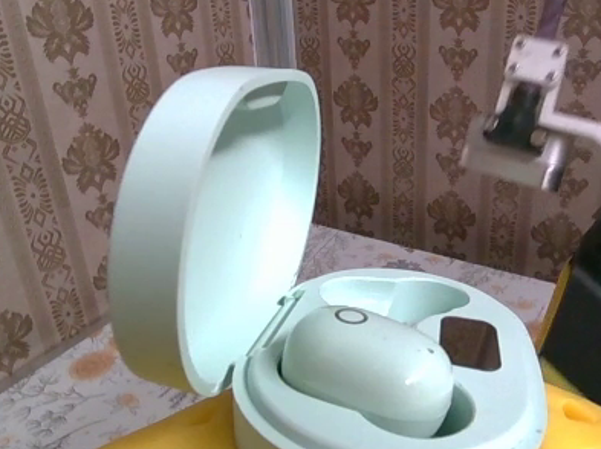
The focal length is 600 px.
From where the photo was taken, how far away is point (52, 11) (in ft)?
1.874

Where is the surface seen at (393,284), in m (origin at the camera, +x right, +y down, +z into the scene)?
(0.017, 0.011, 0.109)

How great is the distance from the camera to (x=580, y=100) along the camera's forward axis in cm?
60.8

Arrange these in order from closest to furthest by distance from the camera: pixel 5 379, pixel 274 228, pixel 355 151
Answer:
pixel 274 228 → pixel 5 379 → pixel 355 151

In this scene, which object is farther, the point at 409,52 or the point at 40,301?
the point at 409,52

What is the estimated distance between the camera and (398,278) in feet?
0.361

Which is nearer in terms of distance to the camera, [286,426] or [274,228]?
[286,426]

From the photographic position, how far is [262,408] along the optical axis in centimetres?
7.3

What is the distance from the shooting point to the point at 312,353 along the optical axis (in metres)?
0.076

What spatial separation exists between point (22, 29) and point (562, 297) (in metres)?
0.529

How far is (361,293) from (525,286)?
58.9 cm

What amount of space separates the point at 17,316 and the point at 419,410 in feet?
2.023

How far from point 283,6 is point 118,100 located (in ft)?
0.840

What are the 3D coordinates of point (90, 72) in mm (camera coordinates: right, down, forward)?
(-207, -152, 617)

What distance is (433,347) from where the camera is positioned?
76 millimetres

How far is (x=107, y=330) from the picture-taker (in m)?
0.643

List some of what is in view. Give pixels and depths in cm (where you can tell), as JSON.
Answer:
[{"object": "lid", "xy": [210, 234]}, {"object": "mint-green charging case", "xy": [384, 448], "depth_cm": 6.5}]

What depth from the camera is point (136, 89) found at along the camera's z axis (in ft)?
2.184
